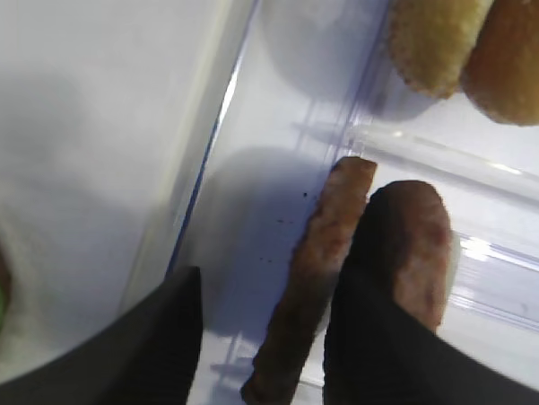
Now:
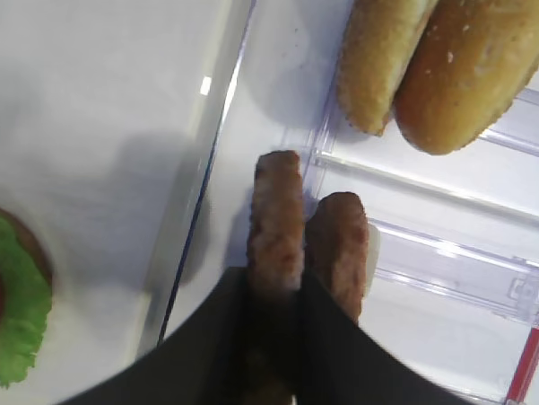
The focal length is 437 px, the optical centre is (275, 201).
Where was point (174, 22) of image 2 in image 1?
out of view
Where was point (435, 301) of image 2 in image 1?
[495, 328]
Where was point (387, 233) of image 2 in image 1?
hidden
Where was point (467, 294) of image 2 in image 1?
[537, 322]
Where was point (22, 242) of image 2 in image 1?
out of view
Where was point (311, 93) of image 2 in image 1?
[347, 57]
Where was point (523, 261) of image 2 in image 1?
out of view
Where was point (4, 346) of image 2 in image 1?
out of view
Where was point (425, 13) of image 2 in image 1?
out of view
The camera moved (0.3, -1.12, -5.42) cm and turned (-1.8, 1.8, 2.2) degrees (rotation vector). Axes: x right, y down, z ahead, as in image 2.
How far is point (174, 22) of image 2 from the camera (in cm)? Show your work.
In image 1: out of view, so can't triangulate
Depth ≈ 24.7 cm
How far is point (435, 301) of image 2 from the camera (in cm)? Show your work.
In image 1: (495, 328)
Lens distortion: small
Without the rotation = (495, 328) rotated by (1.8, -1.8, -2.2) degrees = (481, 303)
Disparity in x = 481 - 435 = 46 px
Pixels from centre = 481 - 275 = 206 px
Depth = (focal length · move right - pixels from centre · move ahead) / disparity = (437 · 0.3 - 206 · (-5.42)) / 46 = (131.1 - (-1116.52)) / 46 = 1247.62 / 46 = 27.1 cm
